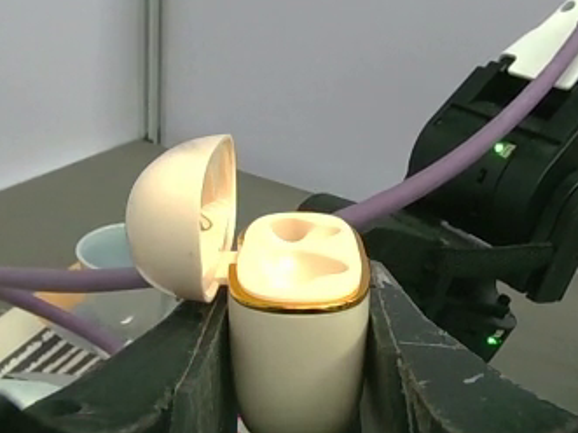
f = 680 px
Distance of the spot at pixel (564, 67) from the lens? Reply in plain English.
The spot at pixel (564, 67) sits 286 mm from the camera.
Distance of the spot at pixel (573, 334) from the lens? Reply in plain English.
The spot at pixel (573, 334) sits 675 mm from the camera.
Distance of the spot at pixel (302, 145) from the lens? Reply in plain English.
The spot at pixel (302, 145) sits 981 mm from the camera.
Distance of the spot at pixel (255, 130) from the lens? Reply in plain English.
The spot at pixel (255, 130) sits 1016 mm from the camera.
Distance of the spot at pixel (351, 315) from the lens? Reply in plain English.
The spot at pixel (351, 315) sits 104 mm from the camera.
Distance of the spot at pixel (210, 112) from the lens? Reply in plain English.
The spot at pixel (210, 112) sits 1049 mm from the camera.
